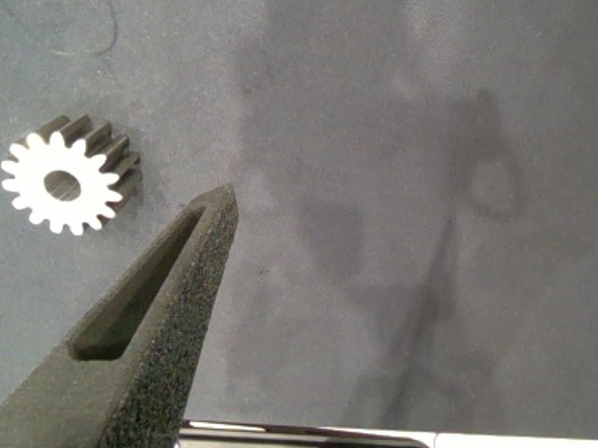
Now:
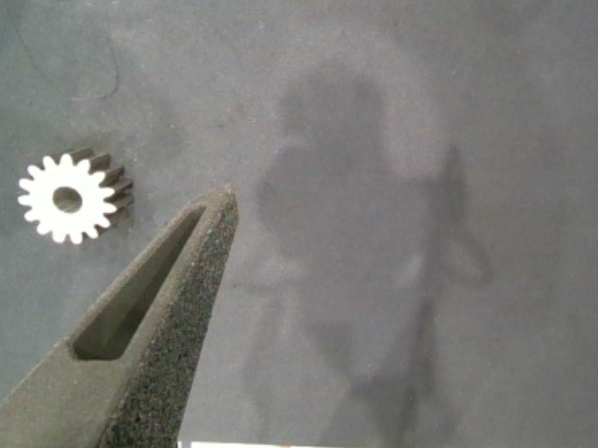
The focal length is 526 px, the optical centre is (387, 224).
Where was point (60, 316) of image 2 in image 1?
[64, 300]
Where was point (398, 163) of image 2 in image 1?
[458, 141]
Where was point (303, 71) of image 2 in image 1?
[350, 26]
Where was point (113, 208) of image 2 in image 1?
[118, 196]
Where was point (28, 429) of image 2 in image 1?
on the gripper
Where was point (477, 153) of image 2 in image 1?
[552, 132]
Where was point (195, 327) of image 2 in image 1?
on the gripper
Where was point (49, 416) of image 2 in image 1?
on the gripper
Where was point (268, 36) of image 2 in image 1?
out of view
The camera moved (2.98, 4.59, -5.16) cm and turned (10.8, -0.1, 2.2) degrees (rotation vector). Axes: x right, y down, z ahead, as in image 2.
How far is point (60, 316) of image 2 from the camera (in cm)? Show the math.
Same point in image 1: (64, 300)
Lens distortion: small
Corrected for the turn = (64, 300) rotated by (-10.8, 0.1, -2.2) degrees = (55, 418)
Shift in y = 418 − 316 = 102 px
Pixels from centre = 418 − 224 = 194 px
Depth = (focal length × move down − pixels from centre × move ahead) / shift = (526 × 4.59 − 194 × (-5.16)) / 102 = (2414.34 − (-1001.04)) / 102 = 3415.38 / 102 = 33.5 cm
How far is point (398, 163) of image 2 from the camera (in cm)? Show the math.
Same point in image 1: (458, 141)
Lens distortion: small
Corrected for the turn = (458, 141) rotated by (-10.8, 0.1, -2.2) degrees = (457, 238)
Shift in y = 238 − 163 = 75 px
Pixels from centre = 238 − 224 = 14 px
Depth = (focal length × move down − pixels from centre × move ahead) / shift = (526 × 4.59 − 14 × (-5.16)) / 75 = (2414.34 − (-72.24)) / 75 = 2486.58 / 75 = 33.2 cm
